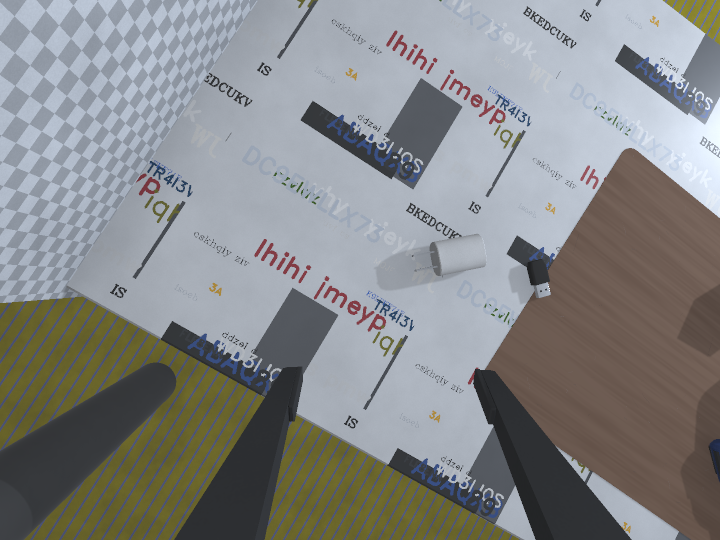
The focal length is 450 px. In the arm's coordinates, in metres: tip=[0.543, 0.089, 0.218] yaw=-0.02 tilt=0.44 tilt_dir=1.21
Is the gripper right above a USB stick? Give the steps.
USB stick: pixel (539, 277)
Going straight down, the gripper lands at: (328, 318)
Error right in the image ≈ 0.185 m
Error up in the image ≈ 0.038 m
Image right, in the arm's axes = (cos(yaw), sin(yaw)) = (cos(-0.02), sin(-0.02)) = (1.000, -0.020)
Image up, in the arm's axes = (-sin(yaw), cos(yaw)) = (0.020, 1.000)
Move = error right · image right + error up · image up = 0.185 · (1.000, -0.020) + 0.038 · (0.020, 1.000) = (0.186, 0.034) m
New position = tip + move = (0.543, 0.089) + (0.186, 0.034) = (0.729, 0.123) m
Length of the move = √(0.186² + 0.034²) = 0.189 m
Lined up (within 0.02 m)? 0.189 ≥ 0.02, so no
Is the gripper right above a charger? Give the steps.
Charger: pixel (456, 255)
Going straight down, the gripper lands at: (328, 318)
Error right in the image ≈ 0.103 m
Error up in the image ≈ 0.054 m
Image right, in the arm's axes = (cos(yaw), sin(yaw)) = (cos(-0.02), sin(-0.02)) = (1.000, -0.020)
Image up, in the arm's axes = (-sin(yaw), cos(yaw)) = (0.020, 1.000)
Move = error right · image right + error up · image up = 0.103 · (1.000, -0.020) + 0.054 · (0.020, 1.000) = (0.104, 0.052) m
New position = tip + move = (0.543, 0.089) + (0.104, 0.052) = (0.647, 0.141) m
Length of the move = √(0.104² + 0.052²) = 0.116 m
Lined up (within 0.02 m)? 0.116 ≥ 0.02, so no
